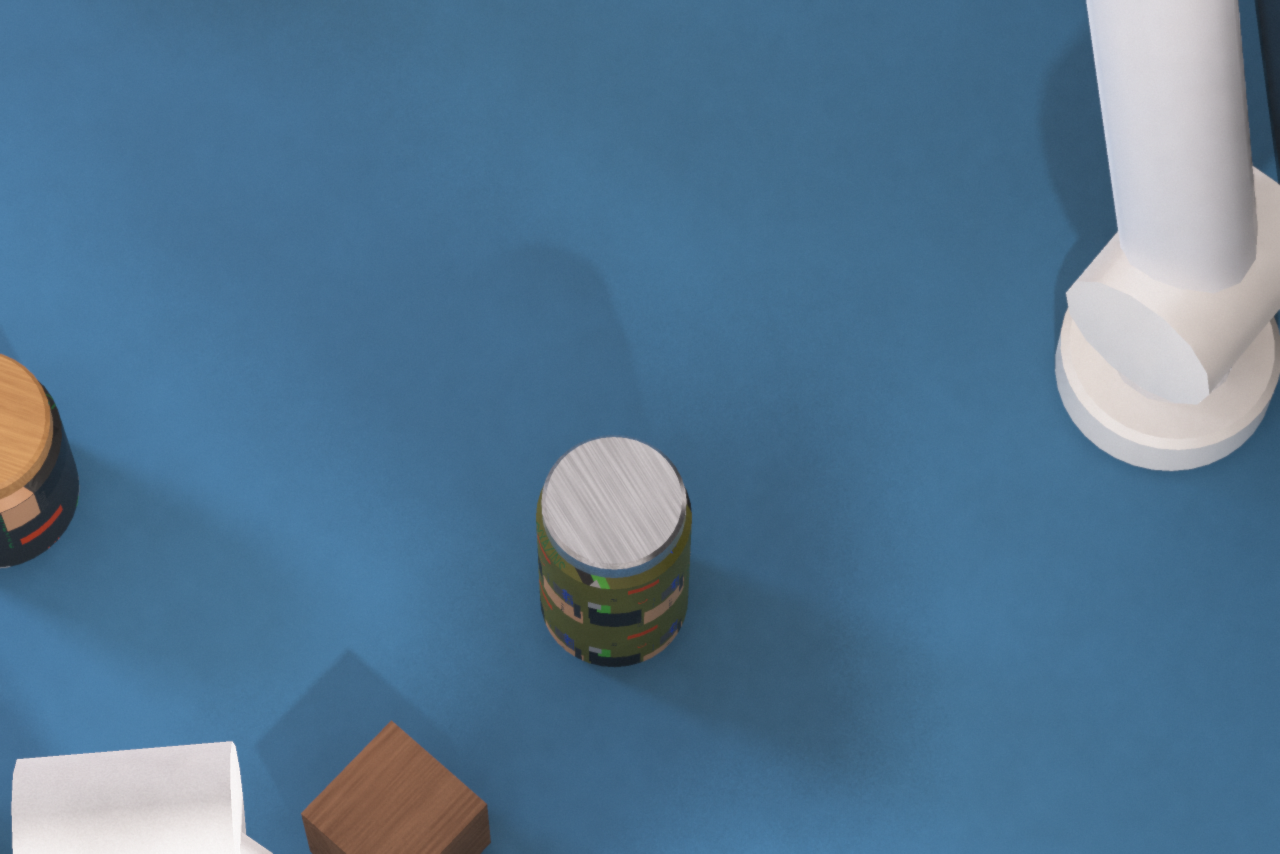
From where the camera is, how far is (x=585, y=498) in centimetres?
184.9

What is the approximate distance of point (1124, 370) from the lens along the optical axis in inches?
76.15

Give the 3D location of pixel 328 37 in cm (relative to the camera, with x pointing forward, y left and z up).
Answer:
(209.0, 16.0, 20.0)

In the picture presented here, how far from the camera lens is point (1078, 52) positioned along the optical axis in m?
2.089

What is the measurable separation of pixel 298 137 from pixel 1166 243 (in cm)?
47.6

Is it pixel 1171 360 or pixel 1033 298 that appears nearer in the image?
pixel 1171 360

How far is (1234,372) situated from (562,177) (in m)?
0.353

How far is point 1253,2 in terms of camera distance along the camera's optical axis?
2101 millimetres

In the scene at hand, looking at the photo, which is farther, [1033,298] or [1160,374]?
[1033,298]

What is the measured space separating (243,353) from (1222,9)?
0.560 meters

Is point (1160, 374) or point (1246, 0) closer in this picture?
point (1160, 374)

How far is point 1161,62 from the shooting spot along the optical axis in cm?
171.8

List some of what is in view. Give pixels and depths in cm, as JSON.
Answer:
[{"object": "cube", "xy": [396, 805], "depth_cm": 186.8}]

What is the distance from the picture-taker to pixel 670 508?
6.062 ft

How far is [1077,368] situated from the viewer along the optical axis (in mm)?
1983

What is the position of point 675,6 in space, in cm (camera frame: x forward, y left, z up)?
(209.8, -1.8, 21.7)

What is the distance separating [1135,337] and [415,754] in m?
0.387

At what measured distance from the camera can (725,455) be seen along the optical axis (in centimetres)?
200.2
